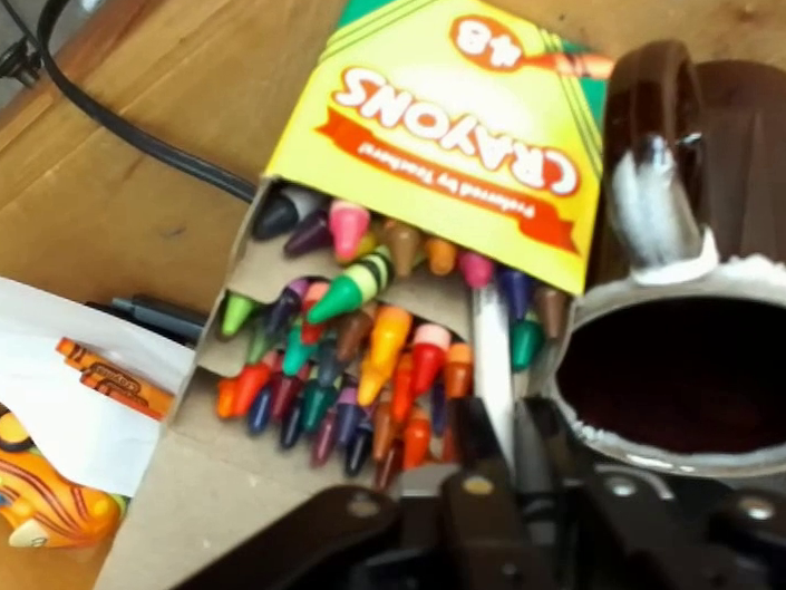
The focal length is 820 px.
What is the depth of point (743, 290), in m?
0.16
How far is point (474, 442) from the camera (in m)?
0.15
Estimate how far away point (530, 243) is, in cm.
18.1
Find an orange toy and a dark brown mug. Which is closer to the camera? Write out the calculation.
Orange toy: pixel (0, 475), depth ~ 52.1 cm
Dark brown mug: pixel (724, 367), depth ~ 21.9 cm
Depths: 21.9 < 52.1
Closer to the camera: dark brown mug
